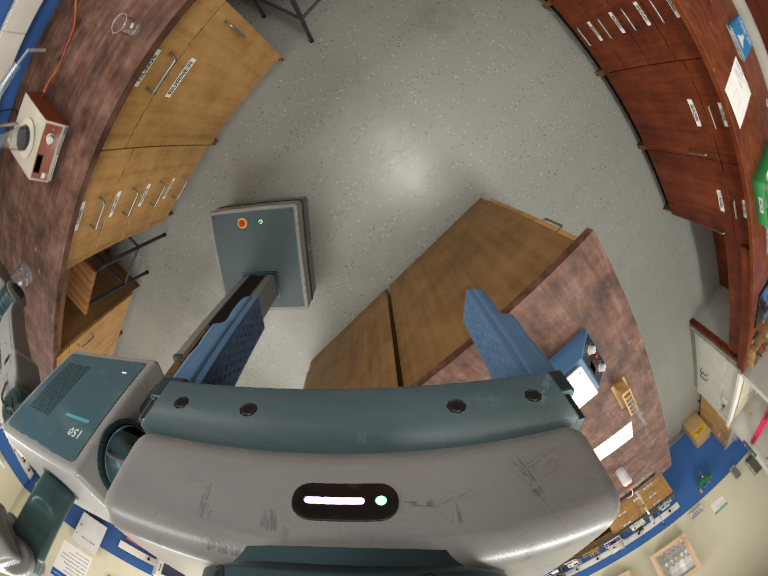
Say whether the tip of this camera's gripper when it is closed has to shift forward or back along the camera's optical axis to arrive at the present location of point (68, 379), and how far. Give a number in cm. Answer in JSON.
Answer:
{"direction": "forward", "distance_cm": 17.9}

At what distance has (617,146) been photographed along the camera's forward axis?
1.381 metres

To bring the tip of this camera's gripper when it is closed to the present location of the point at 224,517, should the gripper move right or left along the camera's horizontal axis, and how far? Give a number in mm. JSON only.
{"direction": "left", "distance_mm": 17}

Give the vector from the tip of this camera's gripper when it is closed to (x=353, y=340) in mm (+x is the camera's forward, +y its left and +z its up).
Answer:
(1402, 145, -258)

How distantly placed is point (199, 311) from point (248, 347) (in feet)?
6.332

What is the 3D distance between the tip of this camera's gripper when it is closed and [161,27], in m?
0.861

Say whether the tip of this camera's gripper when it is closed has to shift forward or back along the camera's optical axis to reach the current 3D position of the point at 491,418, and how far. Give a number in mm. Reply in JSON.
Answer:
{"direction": "back", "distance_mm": 99}

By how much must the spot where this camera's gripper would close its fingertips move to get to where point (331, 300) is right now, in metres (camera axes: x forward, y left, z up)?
(1.560, 0.284, -0.059)

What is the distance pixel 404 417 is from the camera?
66 millimetres

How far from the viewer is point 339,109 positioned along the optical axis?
1308mm

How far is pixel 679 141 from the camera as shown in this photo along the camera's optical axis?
3.183 feet

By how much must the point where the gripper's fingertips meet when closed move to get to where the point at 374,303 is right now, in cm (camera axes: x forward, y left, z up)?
(152.7, 4.0, -7.3)

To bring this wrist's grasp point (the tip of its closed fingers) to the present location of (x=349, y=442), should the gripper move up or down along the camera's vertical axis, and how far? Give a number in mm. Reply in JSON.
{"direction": "down", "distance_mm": 21}

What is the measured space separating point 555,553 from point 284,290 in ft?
4.774

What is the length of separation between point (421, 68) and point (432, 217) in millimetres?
777

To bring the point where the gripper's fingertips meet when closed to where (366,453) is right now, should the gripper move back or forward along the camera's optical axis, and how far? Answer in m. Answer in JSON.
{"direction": "back", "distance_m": 0.104}

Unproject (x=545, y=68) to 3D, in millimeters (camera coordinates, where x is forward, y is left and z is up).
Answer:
(1212, -874, 1188)

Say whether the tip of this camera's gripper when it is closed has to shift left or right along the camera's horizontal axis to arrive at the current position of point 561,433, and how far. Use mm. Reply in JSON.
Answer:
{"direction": "right", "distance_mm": 51}

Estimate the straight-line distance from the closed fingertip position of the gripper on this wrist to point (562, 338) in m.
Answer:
0.860

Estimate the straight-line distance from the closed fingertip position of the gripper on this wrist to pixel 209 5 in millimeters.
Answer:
955
